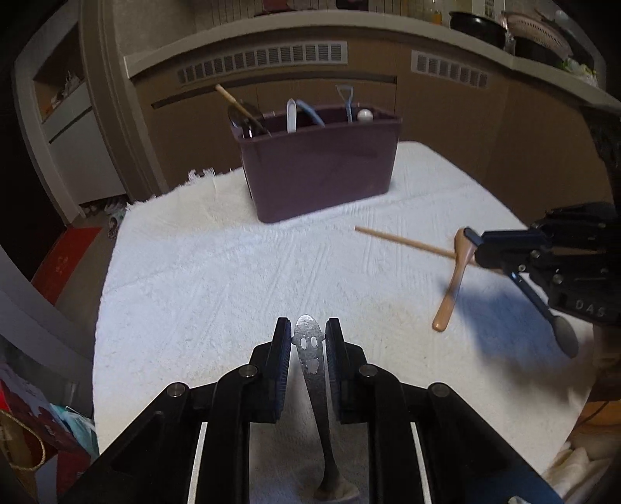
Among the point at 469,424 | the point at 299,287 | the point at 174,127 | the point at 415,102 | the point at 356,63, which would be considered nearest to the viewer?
the point at 469,424

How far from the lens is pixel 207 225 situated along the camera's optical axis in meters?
0.28

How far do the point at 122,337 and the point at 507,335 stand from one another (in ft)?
1.24

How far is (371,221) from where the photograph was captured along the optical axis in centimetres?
26.6

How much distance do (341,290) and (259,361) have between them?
130mm

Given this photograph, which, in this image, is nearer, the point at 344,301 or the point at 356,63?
the point at 344,301

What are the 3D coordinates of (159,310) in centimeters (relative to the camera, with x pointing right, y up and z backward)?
(-14.8, -4.6, -19.9)

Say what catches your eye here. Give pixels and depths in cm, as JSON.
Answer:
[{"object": "white towel", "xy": [194, 279], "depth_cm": 22.3}]

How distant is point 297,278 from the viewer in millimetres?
219

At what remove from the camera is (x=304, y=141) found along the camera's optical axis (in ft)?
0.68

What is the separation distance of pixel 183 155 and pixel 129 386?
0.94m

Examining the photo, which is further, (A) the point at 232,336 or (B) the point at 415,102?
(B) the point at 415,102

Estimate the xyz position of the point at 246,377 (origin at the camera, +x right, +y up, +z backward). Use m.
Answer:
(-0.022, -0.040, -0.075)

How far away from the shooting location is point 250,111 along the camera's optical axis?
229mm

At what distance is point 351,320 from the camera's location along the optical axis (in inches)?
7.48

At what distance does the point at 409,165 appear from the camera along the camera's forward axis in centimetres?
35.7

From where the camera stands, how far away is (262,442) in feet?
0.42

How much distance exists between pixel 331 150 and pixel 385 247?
0.377 ft
